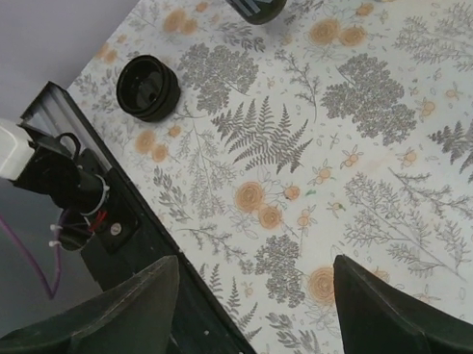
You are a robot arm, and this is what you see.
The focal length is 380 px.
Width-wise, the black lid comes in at 0.094 metres.
